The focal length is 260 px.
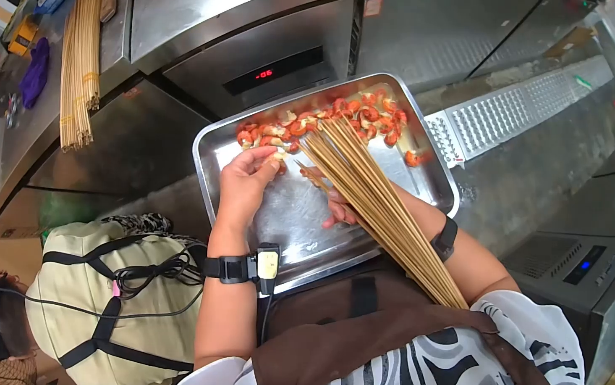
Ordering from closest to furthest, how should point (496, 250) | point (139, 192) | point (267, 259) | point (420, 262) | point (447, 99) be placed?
point (420, 262)
point (267, 259)
point (496, 250)
point (447, 99)
point (139, 192)

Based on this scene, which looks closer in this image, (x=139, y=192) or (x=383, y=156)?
(x=383, y=156)

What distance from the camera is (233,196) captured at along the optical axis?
1.051 ft

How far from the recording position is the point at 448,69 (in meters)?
0.999

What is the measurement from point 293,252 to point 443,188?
27.3 cm

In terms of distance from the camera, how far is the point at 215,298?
0.975 feet

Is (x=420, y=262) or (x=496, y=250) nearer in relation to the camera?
(x=420, y=262)

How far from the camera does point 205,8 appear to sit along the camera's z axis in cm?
26.7

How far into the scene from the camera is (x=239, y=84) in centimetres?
47.8

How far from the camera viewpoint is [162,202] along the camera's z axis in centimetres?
106.4

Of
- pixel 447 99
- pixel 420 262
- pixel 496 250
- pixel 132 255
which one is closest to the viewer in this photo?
pixel 420 262

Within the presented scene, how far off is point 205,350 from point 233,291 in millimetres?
94

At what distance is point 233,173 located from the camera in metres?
0.337

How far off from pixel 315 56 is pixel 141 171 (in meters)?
1.009

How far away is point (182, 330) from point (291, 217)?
32.9 centimetres

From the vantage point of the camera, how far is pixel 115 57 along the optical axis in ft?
0.866

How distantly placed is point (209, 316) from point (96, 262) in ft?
0.824

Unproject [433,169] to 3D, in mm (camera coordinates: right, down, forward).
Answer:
(219, -36, 409)

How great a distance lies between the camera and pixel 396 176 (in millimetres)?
436

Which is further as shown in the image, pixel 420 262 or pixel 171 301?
pixel 171 301

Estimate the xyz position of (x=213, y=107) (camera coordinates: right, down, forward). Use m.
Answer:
(-0.205, -0.184, 0.515)

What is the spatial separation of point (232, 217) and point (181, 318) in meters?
0.301

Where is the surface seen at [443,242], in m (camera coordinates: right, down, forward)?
(0.178, 0.067, 0.303)
